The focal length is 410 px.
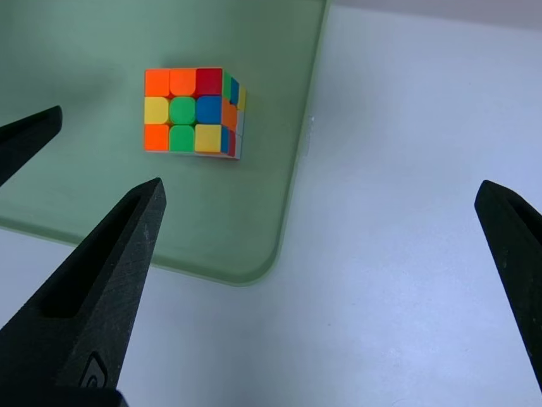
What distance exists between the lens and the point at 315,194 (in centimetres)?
32.2

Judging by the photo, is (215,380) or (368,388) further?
(215,380)

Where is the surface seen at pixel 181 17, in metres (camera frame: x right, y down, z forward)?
(-0.071, -0.149, 0.333)

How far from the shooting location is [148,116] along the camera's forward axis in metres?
0.283

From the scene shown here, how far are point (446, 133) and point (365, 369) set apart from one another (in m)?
0.193

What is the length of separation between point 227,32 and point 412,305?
0.257m

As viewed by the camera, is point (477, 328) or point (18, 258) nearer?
point (477, 328)

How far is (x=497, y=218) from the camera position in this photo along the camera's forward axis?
106mm

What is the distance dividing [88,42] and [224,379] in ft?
1.000

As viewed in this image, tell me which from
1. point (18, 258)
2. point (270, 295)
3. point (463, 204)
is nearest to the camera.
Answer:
point (463, 204)

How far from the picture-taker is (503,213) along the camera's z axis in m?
0.103

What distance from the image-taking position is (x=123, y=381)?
36.1 cm

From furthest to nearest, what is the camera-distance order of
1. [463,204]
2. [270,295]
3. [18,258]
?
[18,258]
[270,295]
[463,204]

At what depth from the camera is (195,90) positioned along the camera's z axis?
0.903ft

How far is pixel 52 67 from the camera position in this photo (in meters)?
0.355

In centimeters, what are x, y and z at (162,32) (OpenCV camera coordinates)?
(-8.7, -13.8, 33.6)

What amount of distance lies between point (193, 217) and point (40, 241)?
5.73 inches

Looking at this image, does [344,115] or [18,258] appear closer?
[344,115]

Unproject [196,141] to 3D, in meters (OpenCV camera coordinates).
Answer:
(-0.050, -0.041, 0.277)

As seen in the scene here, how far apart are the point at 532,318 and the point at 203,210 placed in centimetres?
27.4

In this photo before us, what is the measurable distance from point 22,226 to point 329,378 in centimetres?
29.6

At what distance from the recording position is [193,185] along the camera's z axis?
1.107 feet

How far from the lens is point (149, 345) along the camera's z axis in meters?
0.354
